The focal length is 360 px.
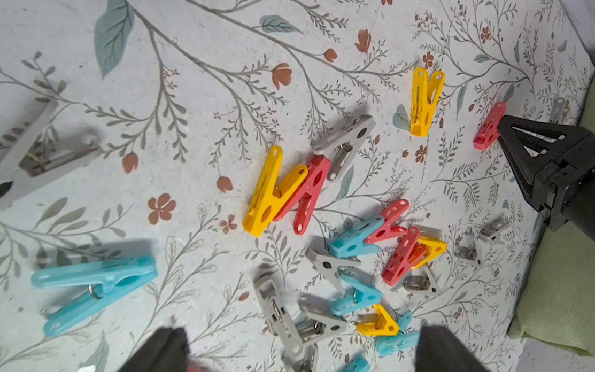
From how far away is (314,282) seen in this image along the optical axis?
0.30 metres

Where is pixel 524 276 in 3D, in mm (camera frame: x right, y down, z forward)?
(363, 134, 577)

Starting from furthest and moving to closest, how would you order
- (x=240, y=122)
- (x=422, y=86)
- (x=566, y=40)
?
1. (x=566, y=40)
2. (x=422, y=86)
3. (x=240, y=122)

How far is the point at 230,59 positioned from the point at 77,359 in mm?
176

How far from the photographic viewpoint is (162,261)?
22.2cm

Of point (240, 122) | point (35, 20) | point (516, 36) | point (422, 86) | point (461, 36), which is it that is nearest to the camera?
point (35, 20)

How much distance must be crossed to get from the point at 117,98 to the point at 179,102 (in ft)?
0.10

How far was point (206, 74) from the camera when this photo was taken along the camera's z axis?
0.20m

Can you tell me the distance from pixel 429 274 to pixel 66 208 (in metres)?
0.33

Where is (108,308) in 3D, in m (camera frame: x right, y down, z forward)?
(-0.105, 0.063, 0.213)

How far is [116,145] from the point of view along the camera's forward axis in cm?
18.7

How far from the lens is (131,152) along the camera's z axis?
19.3 cm

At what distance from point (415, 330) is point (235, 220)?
27.8 cm

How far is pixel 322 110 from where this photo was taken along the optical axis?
254mm

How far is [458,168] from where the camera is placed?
0.38m

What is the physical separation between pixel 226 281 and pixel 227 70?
0.432 feet

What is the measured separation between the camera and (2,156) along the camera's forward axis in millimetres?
163

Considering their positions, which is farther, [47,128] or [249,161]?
[249,161]

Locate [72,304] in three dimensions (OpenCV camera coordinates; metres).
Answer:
(-0.116, 0.056, 0.199)

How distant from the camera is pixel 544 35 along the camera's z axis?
406mm

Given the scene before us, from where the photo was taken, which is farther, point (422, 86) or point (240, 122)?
point (422, 86)

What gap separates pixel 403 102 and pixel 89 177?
9.21 inches

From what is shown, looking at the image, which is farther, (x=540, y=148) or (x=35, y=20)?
(x=540, y=148)
